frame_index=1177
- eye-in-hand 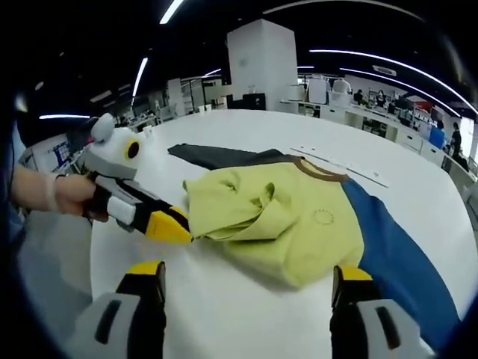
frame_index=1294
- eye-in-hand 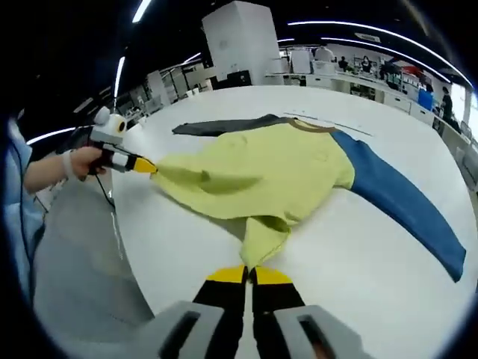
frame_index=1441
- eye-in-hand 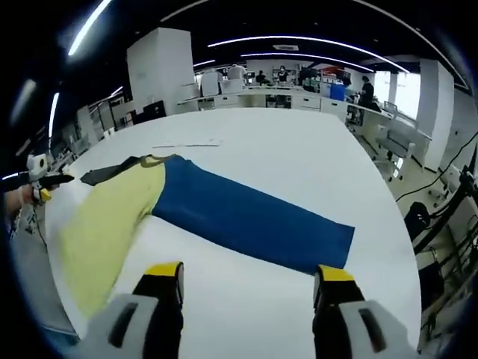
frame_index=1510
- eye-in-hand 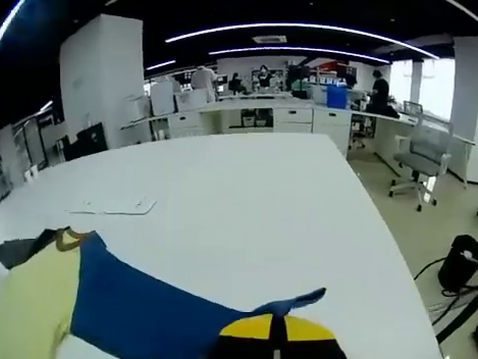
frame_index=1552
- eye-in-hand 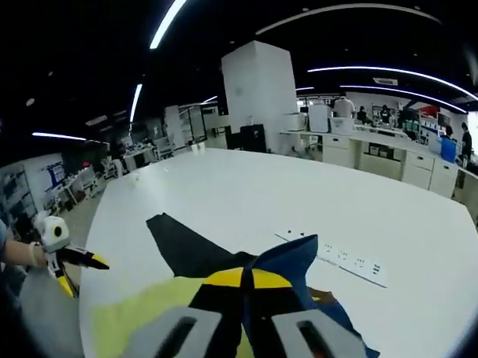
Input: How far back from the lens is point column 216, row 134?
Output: 6091mm.
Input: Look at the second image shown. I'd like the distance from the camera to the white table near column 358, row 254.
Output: 142mm.
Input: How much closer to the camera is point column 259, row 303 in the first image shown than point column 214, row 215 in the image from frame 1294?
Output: 89mm.
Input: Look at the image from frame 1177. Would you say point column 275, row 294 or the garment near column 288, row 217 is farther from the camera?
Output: The garment near column 288, row 217.
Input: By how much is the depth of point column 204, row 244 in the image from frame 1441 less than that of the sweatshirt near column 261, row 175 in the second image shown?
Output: 49mm.
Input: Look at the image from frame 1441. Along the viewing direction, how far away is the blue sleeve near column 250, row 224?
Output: 213mm.
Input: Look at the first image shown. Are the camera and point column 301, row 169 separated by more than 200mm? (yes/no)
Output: Yes.
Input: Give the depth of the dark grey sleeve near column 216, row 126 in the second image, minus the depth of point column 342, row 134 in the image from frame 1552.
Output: -1333mm.
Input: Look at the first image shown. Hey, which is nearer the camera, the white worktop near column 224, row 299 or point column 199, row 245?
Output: The white worktop near column 224, row 299.
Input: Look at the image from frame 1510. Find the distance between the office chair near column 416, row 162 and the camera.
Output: 1602mm.
